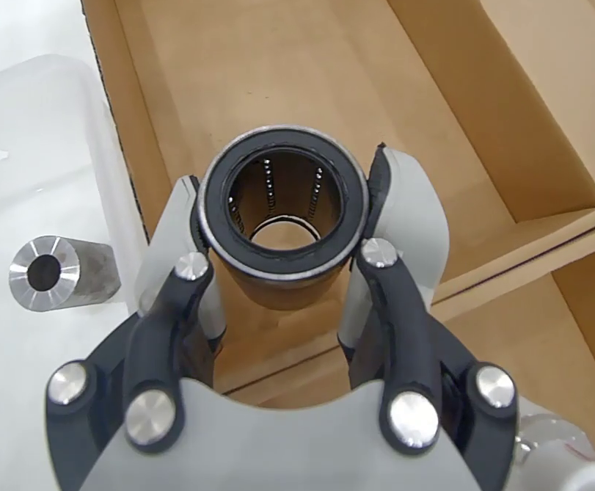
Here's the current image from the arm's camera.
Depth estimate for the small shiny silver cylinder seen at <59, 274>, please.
18.0 cm.
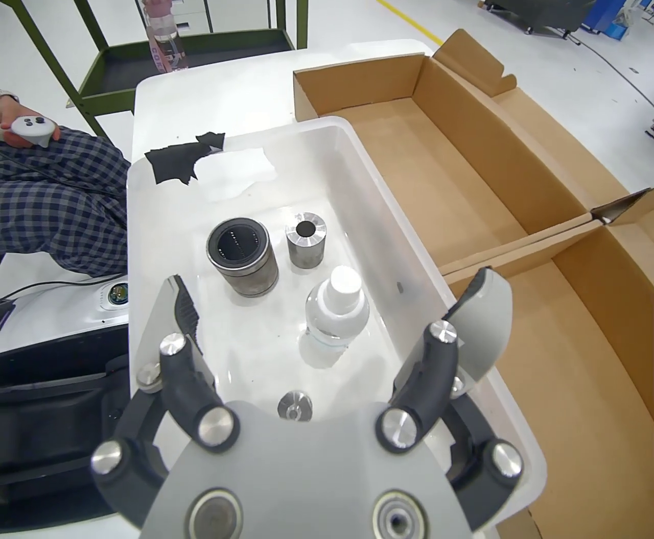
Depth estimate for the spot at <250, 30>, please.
81.2 cm.
